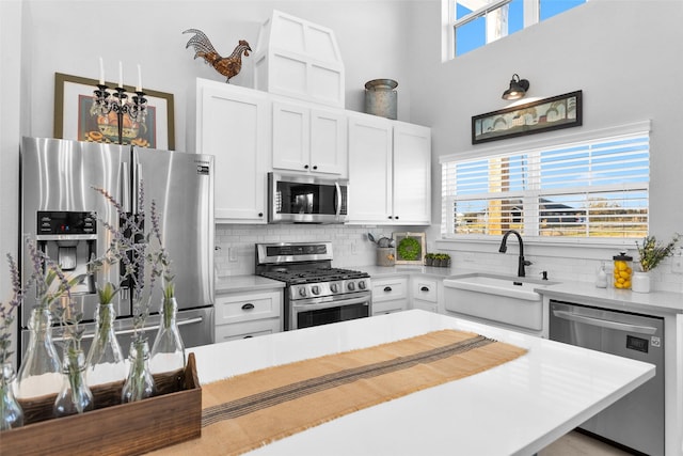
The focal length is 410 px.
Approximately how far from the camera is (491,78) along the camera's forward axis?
3959mm

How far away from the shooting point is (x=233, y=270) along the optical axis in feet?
11.6

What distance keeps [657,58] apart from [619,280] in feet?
5.13

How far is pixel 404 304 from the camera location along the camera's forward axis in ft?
12.9

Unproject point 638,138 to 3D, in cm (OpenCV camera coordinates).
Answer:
(214, -65, 298)

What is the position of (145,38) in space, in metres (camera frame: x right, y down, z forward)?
(-1.52, -1.47, 3.21)

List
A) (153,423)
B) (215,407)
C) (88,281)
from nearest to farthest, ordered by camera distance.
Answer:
(153,423), (215,407), (88,281)

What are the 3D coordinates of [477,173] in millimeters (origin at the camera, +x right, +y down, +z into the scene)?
(1346, -538, 4086)

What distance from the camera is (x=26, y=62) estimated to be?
254 cm

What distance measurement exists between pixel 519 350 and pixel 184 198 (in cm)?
203

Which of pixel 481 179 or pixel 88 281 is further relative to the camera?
pixel 481 179

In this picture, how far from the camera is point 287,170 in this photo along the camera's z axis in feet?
11.2

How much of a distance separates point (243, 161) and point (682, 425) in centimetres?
318

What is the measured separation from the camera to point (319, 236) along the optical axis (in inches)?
161

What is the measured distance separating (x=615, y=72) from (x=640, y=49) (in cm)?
20

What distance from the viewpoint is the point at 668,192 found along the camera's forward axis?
2.80 m

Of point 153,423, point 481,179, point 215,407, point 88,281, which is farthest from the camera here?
point 481,179

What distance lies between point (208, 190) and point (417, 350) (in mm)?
1773

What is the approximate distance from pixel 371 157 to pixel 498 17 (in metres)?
1.89

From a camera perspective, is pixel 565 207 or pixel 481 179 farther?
pixel 481 179

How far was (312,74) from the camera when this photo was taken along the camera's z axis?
3623mm

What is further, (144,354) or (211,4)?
(211,4)

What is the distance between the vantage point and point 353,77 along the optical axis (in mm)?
4477
